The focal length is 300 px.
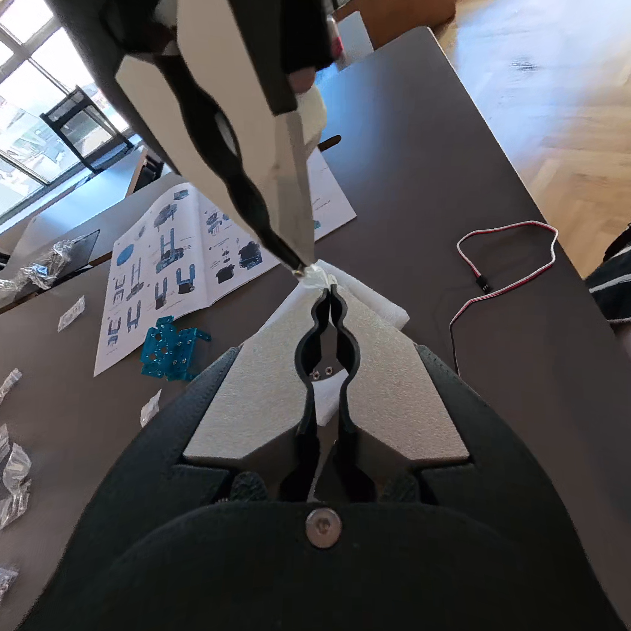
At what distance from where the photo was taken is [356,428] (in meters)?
0.070

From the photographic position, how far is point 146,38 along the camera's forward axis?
0.386 ft

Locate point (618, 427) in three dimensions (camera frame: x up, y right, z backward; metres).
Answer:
(-0.065, 0.175, -0.164)

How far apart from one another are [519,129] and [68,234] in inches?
78.01

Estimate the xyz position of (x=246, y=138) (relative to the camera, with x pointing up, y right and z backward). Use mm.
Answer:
(65, -25, -114)

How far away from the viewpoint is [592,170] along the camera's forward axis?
1.259 metres

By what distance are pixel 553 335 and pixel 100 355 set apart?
0.537m

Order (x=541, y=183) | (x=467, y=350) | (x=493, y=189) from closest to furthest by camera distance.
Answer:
(x=467, y=350), (x=493, y=189), (x=541, y=183)

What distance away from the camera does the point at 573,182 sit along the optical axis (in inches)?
50.09

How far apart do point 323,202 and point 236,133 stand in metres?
0.266

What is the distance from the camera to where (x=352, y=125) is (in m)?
0.407

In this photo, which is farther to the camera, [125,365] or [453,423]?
[125,365]

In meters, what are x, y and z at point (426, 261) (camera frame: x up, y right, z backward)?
(0.048, 0.101, -0.268)

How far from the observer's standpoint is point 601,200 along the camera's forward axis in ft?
3.895

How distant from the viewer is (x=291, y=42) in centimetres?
10.9

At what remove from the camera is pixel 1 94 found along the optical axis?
3080 millimetres

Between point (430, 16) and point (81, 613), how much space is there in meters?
3.258

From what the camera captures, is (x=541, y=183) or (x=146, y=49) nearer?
(x=146, y=49)

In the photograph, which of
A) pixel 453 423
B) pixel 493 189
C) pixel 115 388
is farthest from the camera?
pixel 115 388

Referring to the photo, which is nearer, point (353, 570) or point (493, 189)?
point (353, 570)

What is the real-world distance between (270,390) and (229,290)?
31.1 centimetres

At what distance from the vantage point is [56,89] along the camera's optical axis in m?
3.065

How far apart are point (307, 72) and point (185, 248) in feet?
1.240
